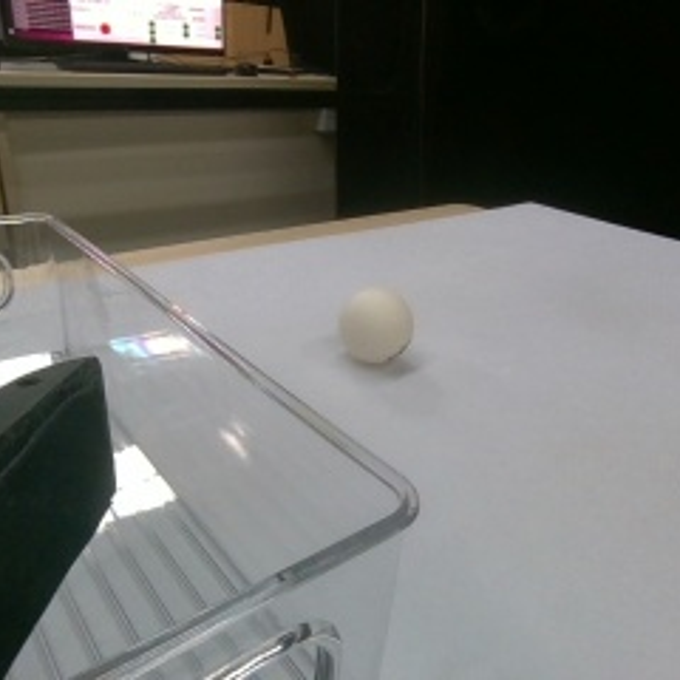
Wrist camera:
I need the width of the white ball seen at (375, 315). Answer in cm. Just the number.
3.7
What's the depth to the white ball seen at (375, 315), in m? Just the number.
0.313
